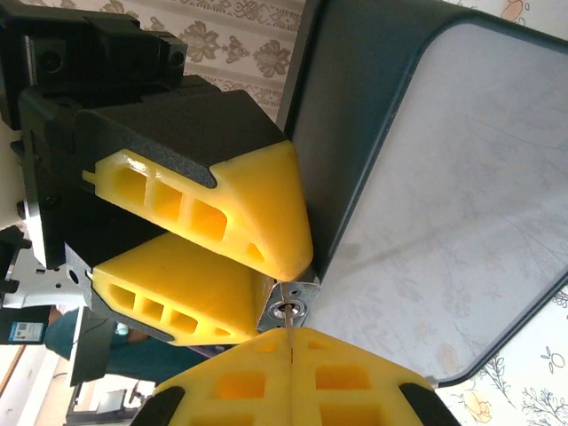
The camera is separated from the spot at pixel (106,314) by 13.0 centimeters.
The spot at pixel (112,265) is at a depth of 12.1 centimeters.
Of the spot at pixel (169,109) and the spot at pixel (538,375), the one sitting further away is the spot at pixel (538,375).
